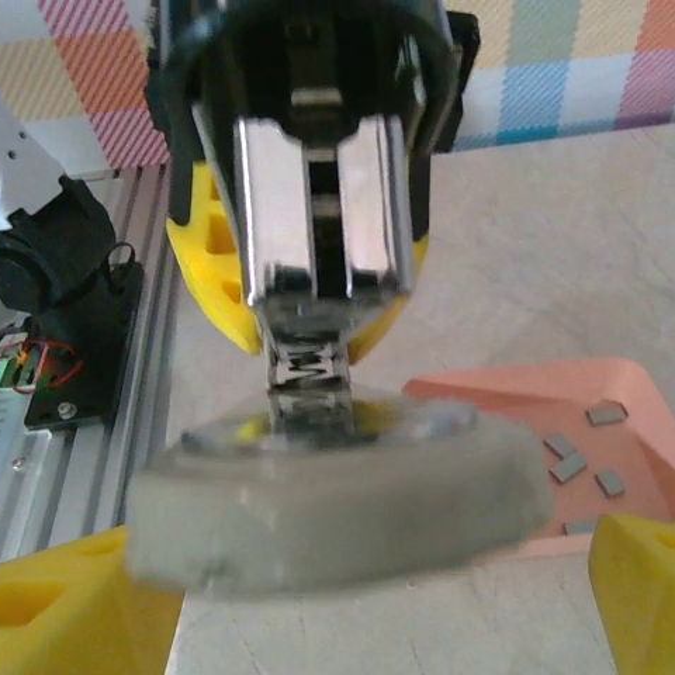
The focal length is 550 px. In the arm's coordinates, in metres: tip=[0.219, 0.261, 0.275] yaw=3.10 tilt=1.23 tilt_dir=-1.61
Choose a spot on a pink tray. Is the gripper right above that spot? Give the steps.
Pink tray: pixel (547, 397)
Spot straight below the gripper: below the image
Offset right in the image ≈ 0.127 m
Offset up in the image ≈ 0.226 m
Image right, in the arm's axes = (cos(yaw), sin(yaw)) = (cos(3.10), sin(3.10)) = (-0.999, 0.042)
Image up, in the arm's axes = (-sin(yaw), cos(yaw)) = (-0.042, -0.999)
Move = offset right × image right + offset up × image up = 0.127 × (-0.999, 0.042) + 0.226 × (-0.042, -0.999) = (-0.136, -0.220) m
Target = tip + move = (0.219, 0.261) + (-0.136, -0.220) = (0.083, 0.041) m
Length of the move = √((-0.136)² + (-0.220)²) = 0.259 m
Lined up (within 0.02 m)? 0.259 ≥ 0.02, so no
